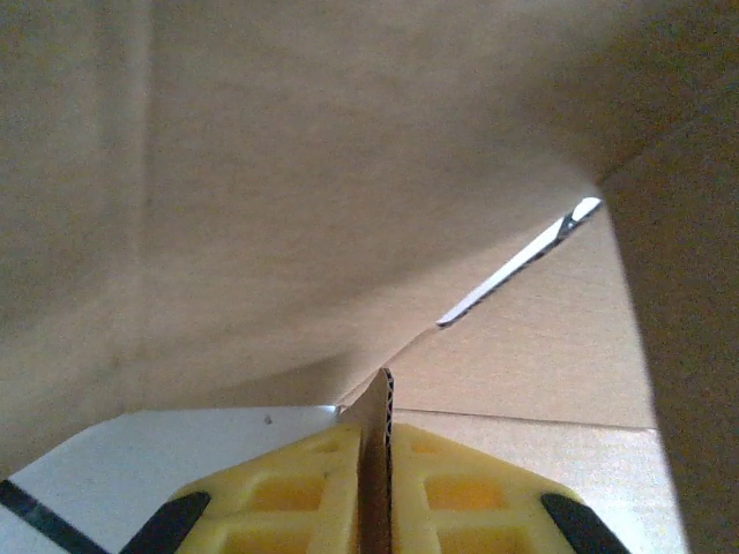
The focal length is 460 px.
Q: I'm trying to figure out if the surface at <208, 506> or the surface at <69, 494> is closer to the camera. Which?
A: the surface at <208, 506>
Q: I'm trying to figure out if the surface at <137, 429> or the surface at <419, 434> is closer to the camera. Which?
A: the surface at <419, 434>
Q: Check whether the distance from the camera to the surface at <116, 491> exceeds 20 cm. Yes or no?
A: no
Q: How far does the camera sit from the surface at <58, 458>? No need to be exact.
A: ~10 cm
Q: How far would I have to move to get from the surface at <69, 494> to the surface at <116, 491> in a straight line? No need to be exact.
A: ~1 cm
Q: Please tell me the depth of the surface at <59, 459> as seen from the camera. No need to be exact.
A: ~10 cm
